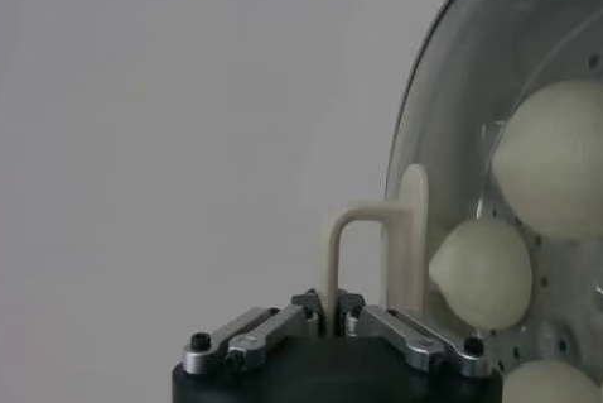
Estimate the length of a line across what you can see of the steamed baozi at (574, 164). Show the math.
Actual size ≈ 7.5 cm
Endpoints: (566, 80), (582, 239)
Size in the image = √((582 - 566)² + (239 - 80)²) = 160 px
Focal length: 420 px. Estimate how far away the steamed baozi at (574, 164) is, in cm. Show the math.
Depth = focal length × actual size / size in the image = 420 × 7.5 / 160 = 19.7 cm
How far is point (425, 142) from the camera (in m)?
0.29
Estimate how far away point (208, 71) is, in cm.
46.3
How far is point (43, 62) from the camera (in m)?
0.45
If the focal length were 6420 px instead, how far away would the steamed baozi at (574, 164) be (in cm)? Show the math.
Depth = focal length × actual size / size in the image = 6420 × 7.5 / 160 = 300.9 cm
